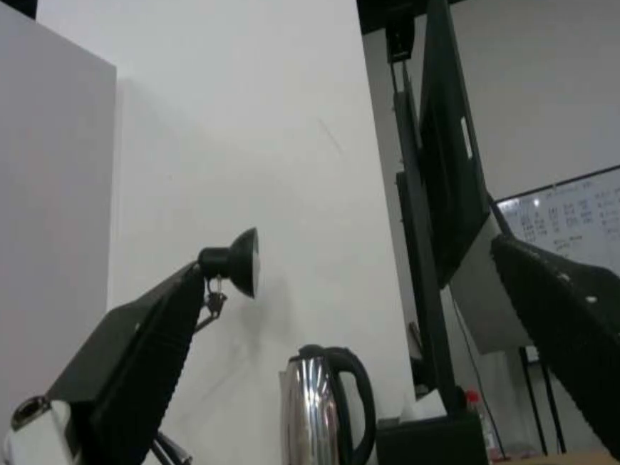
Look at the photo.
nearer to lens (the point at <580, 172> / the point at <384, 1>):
the point at <580, 172>
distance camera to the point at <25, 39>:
0.92 m
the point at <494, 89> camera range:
2.61 m
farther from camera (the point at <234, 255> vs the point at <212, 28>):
the point at <212, 28>
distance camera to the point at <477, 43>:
2.69 m
